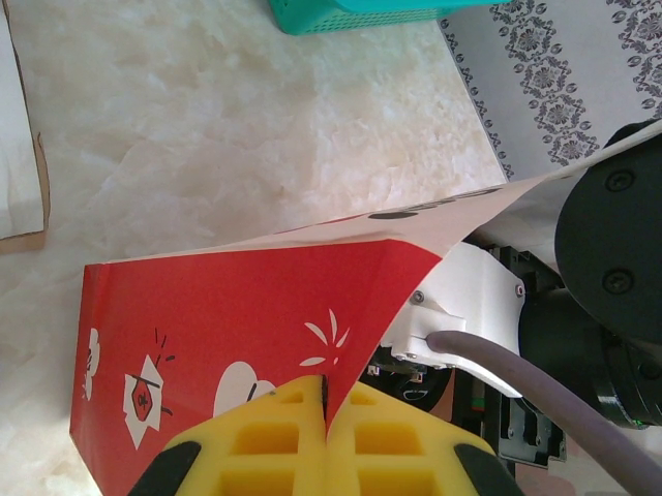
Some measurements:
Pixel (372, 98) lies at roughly 0.486 m from the camera.
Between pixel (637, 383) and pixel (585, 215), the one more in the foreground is pixel (585, 215).
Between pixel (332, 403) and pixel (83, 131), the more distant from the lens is pixel (83, 131).
